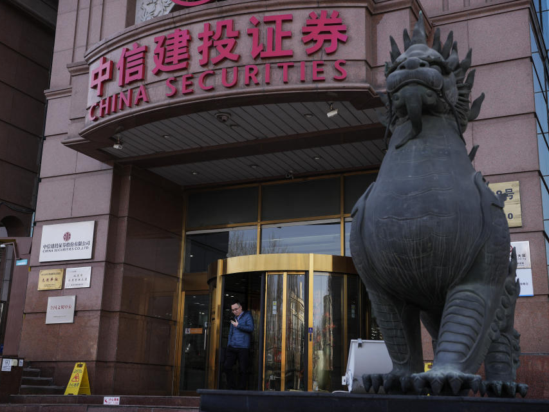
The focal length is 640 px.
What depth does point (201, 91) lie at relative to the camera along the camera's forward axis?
1003 cm

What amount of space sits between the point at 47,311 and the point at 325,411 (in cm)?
1073

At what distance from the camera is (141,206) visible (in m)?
13.3

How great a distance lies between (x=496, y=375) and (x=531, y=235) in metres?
5.97

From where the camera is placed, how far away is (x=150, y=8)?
42.4ft

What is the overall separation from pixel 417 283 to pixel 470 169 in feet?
2.31

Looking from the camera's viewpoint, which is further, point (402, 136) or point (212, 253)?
point (212, 253)

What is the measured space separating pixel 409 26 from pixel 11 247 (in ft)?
39.8

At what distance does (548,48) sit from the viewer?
38.9ft

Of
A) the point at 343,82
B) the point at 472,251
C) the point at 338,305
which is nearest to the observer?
the point at 472,251

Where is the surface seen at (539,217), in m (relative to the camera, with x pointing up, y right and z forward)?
(-0.17, 3.71, 9.04)

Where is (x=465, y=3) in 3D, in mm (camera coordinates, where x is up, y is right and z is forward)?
(3272, 3080, 10413)

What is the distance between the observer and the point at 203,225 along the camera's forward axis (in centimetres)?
1439

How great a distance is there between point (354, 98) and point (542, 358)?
175 inches

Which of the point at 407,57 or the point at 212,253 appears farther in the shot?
the point at 212,253

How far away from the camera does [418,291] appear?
3.48m

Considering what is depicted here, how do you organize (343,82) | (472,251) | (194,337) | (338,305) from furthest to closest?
(194,337) > (338,305) > (343,82) > (472,251)

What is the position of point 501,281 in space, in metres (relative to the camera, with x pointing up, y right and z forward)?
(-0.41, 1.22, 3.47)

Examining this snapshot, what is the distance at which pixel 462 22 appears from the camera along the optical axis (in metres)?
10.3

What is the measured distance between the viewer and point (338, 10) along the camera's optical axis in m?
9.81

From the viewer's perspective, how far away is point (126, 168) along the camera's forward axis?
43.0ft

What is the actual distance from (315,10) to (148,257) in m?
6.34

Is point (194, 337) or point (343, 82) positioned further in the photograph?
point (194, 337)
